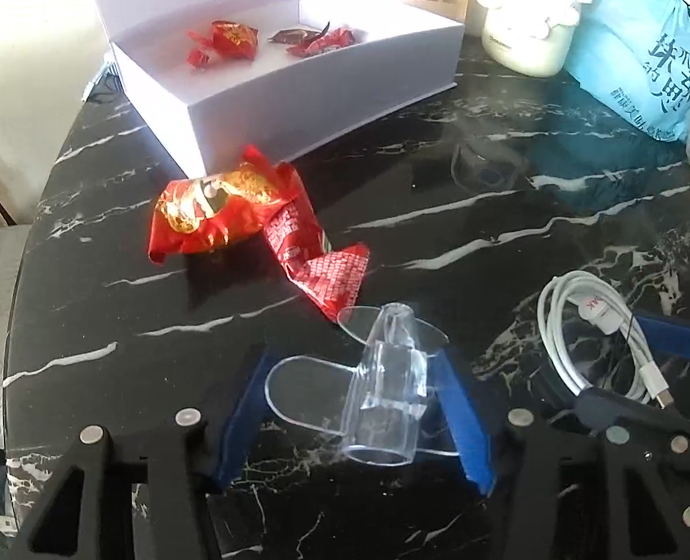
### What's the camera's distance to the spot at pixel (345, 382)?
It's roughly 116 millimeters from the lens.

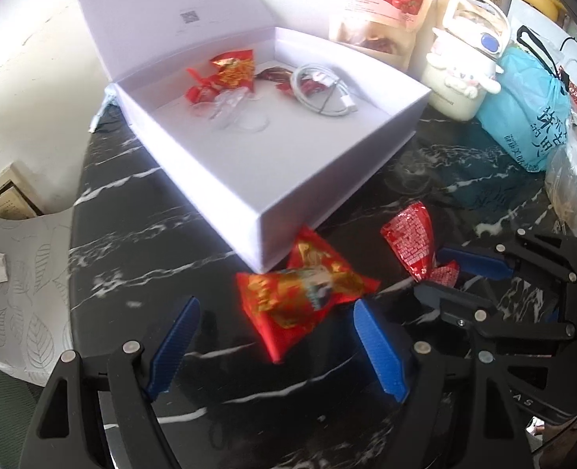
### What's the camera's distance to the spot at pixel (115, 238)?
It's roughly 145 millimeters from the lens.

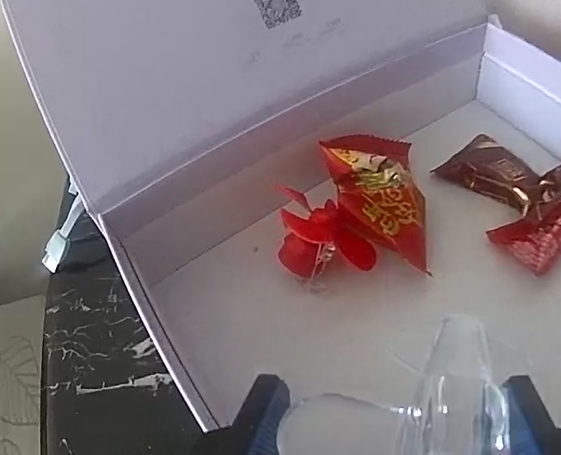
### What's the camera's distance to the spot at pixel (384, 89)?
It's roughly 240 millimeters from the lens.

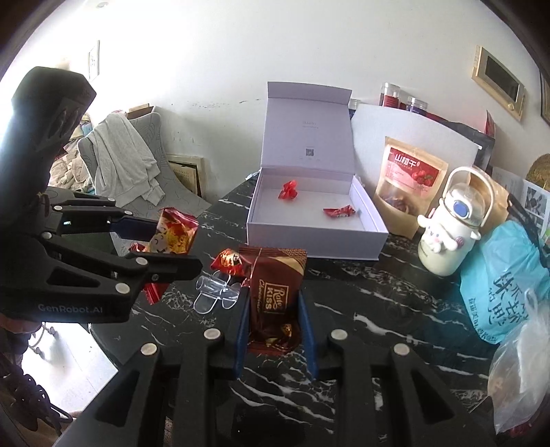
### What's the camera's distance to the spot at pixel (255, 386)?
It's roughly 183 millimeters from the lens.

